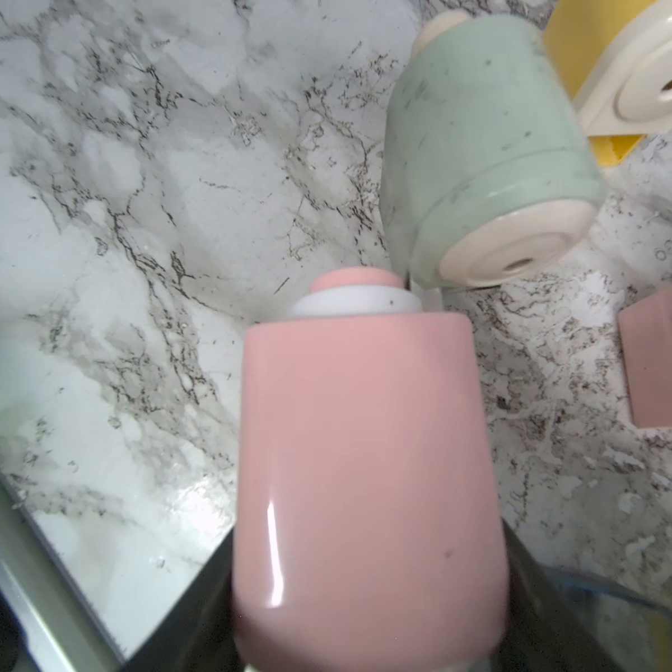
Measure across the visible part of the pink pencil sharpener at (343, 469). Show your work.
Actual size ~ 5.2 cm
Opposite edges: (239, 469), (493, 469)
Apparent size = 493 - 239 = 254 px
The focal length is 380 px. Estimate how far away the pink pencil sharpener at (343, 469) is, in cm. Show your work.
Distance = focal length * actual size / apparent size = 380 * 5.2 / 254 = 7.8 cm
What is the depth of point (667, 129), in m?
0.16
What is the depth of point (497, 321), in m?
0.18
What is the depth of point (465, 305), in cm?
18.1
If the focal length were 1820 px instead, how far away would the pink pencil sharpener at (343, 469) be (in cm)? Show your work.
Distance = focal length * actual size / apparent size = 1820 * 5.2 / 254 = 37.3 cm
